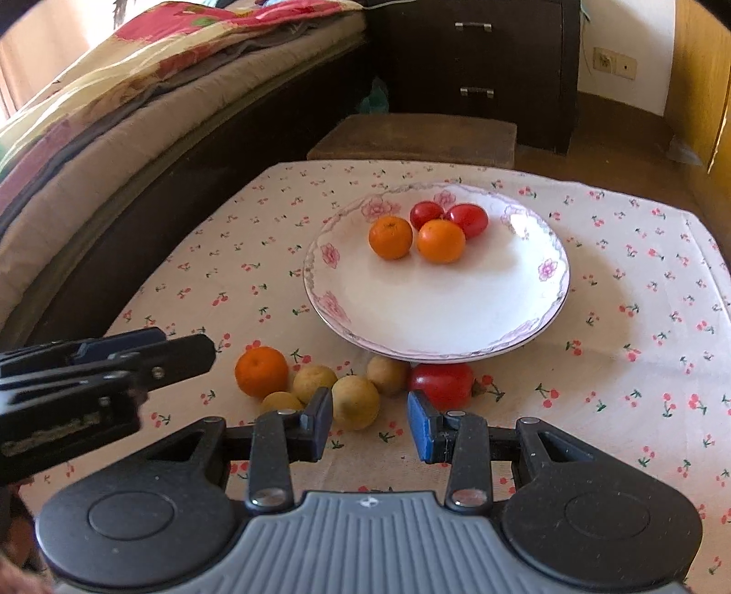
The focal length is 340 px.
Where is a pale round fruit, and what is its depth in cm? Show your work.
Pixel: (356, 400)
Edge pixels: (355, 375), (355, 430)
Size in the image = 430 - 375 = 55 px
Real size ~ 3.0 cm
Depth = focal length * real size / size in the image = 340 * 3.0 / 55 = 18.5 cm
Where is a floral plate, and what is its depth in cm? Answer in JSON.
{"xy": [410, 308], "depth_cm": 23.3}
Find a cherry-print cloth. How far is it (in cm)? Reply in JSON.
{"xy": [630, 368], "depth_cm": 17.6}
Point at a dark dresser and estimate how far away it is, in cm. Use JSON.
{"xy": [503, 60], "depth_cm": 64.1}
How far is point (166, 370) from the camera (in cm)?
12.3
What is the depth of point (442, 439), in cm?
9.5
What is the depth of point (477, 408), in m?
0.18
